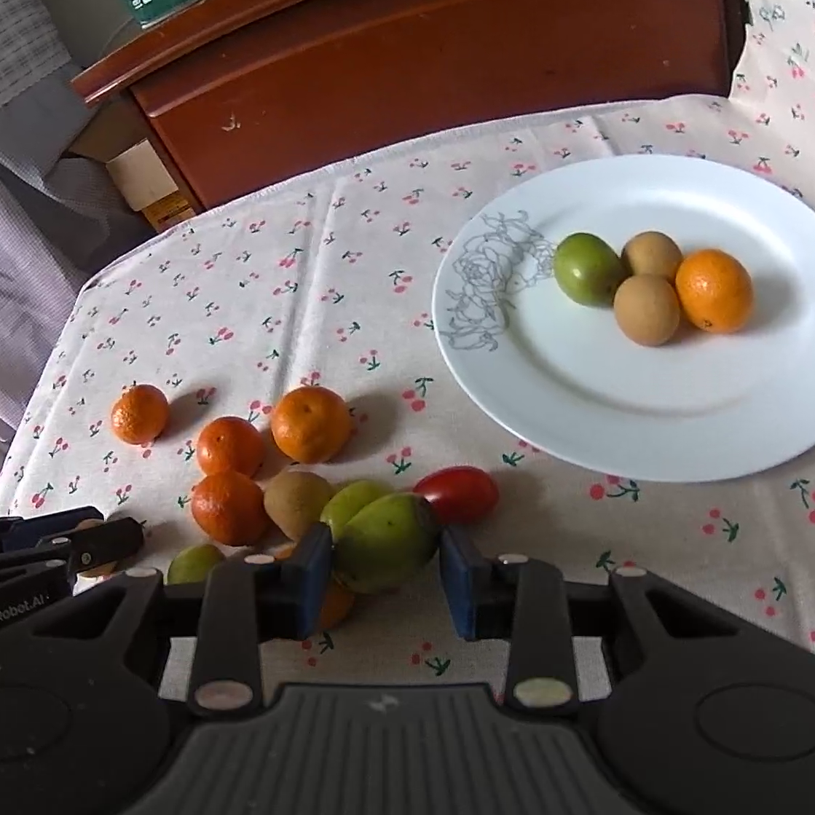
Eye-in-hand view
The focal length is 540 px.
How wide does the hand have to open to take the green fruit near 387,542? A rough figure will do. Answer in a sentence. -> The green fruit near 387,542 has a width of 3 cm.
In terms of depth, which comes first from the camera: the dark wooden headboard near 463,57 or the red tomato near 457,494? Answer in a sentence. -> Comparing how far the dark wooden headboard near 463,57 and the red tomato near 457,494 are from the camera, the nearer is the red tomato.
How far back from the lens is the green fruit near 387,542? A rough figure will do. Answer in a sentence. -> The camera sees the green fruit near 387,542 at a depth of 14 cm.
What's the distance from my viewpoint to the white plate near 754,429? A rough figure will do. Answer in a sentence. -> The white plate near 754,429 has a depth from the camera of 16 cm.
